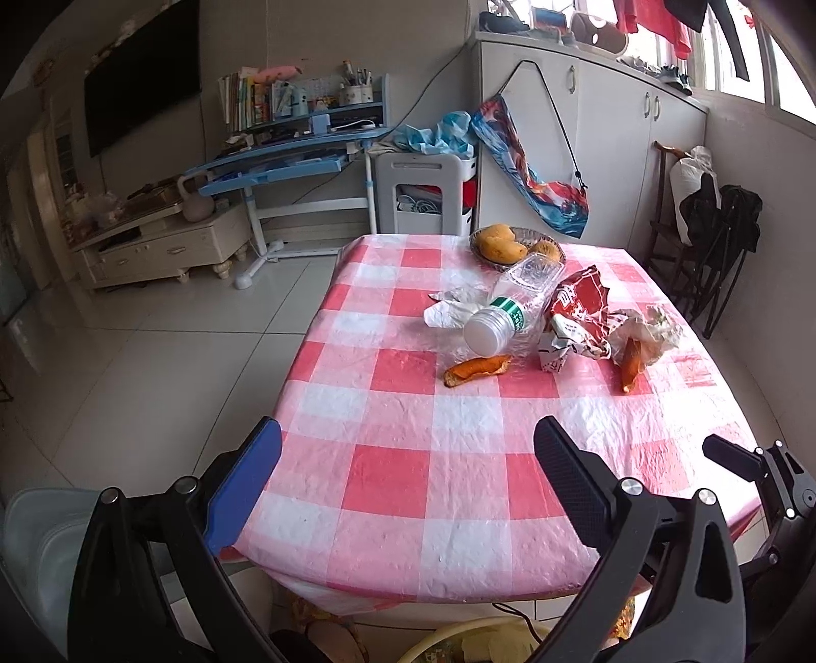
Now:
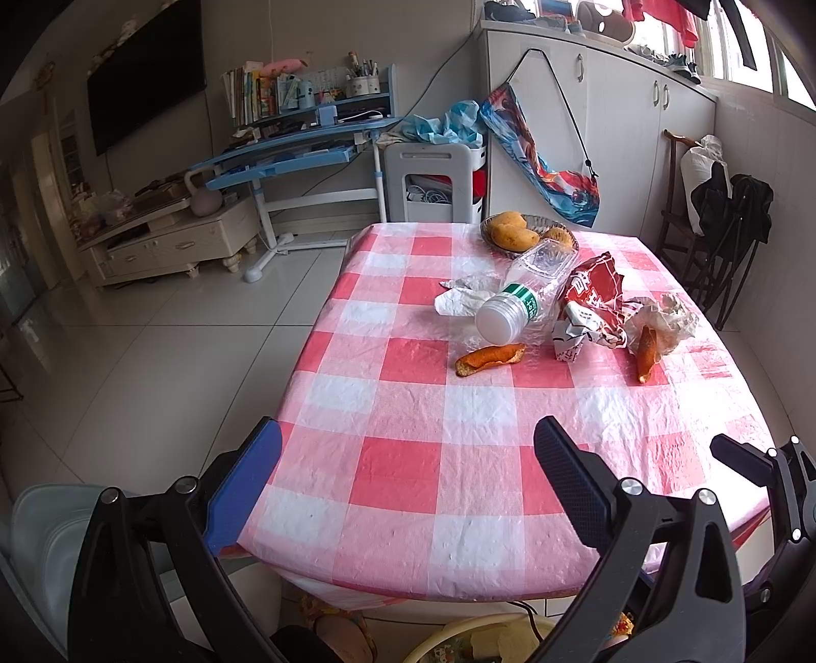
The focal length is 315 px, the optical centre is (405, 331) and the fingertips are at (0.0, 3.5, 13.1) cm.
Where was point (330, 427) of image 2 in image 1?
[322, 435]
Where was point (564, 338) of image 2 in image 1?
[549, 350]
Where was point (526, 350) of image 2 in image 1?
[512, 361]
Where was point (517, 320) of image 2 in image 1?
[504, 332]
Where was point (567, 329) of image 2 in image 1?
[552, 341]
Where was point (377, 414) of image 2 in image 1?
[368, 423]
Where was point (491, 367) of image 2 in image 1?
[479, 378]
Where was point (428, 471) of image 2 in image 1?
[417, 477]
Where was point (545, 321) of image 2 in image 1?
[532, 333]
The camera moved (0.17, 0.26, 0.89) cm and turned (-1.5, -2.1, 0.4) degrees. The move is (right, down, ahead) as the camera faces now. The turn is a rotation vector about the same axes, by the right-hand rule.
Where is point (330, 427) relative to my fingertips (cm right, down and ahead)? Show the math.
In image 1: (322, 435)
Lens distortion: small
Corrected for the turn = (322, 435) rotated by (1.5, 2.1, -0.4) degrees = (336, 426)
Parallax in x = 336 − 330 = 6 px, too small to triangulate
Depth ≈ 22.7 cm
Right of the camera ≈ -5.8 cm
Down from the camera ≈ 7.3 cm
Offset = (right, down, depth) − fingertips = (-5.8, 7.3, 22.7) − (0.0, 3.5, 13.1) = (-5.8, 3.8, 9.6) cm
Is that point where the fingertips would close? no
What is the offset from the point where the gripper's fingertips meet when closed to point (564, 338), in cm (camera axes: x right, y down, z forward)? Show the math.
In image 1: (549, 350)
Lens distortion: small
Corrected for the turn = (549, 350) rotated by (1.5, 2.1, -0.4) degrees = (563, 341)
Parallax in y = 341 − 338 = 3 px, too small to triangulate
Depth ≈ 24.9 cm
Right of the camera ≈ 13.8 cm
Down from the camera ≈ 0.6 cm
Offset = (right, down, depth) − fingertips = (13.8, 0.6, 24.9) − (0.0, 3.5, 13.1) = (13.8, -2.9, 11.8) cm
Is that point where the fingertips would close? no
